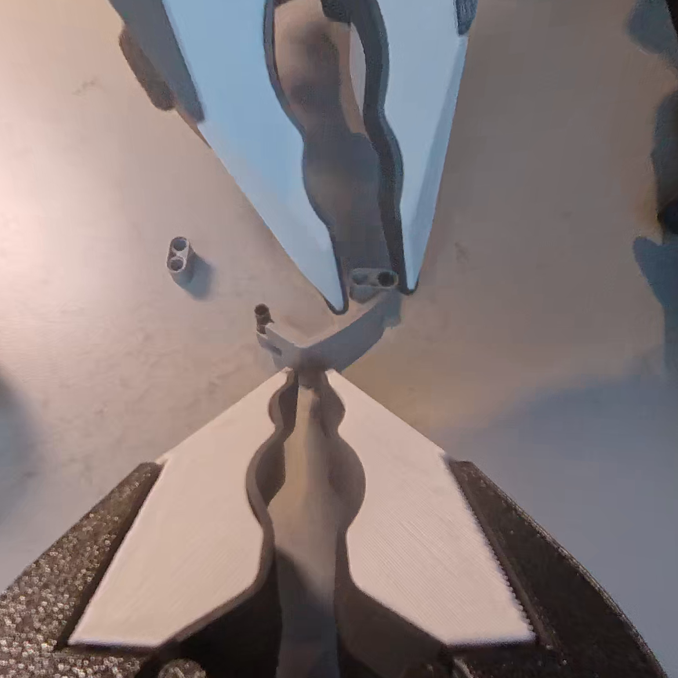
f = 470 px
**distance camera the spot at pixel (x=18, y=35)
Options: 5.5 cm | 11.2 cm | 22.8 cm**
22.8 cm

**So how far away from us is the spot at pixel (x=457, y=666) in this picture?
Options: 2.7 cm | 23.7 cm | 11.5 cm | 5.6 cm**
5.6 cm

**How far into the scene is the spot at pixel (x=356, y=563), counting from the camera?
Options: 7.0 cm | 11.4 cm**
7.0 cm

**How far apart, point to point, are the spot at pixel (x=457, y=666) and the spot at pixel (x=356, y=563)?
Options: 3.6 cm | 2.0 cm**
2.0 cm

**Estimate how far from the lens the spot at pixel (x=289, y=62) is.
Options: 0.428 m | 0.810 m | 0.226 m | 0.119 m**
0.226 m

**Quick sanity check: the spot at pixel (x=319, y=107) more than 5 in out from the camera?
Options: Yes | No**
Yes

